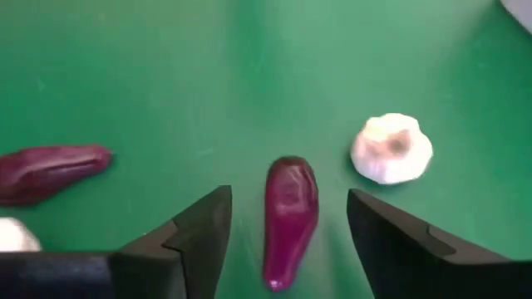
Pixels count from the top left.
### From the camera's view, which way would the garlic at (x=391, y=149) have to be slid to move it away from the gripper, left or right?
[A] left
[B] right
[B]

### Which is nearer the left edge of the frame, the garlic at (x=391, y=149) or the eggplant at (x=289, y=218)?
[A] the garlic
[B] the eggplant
[B]

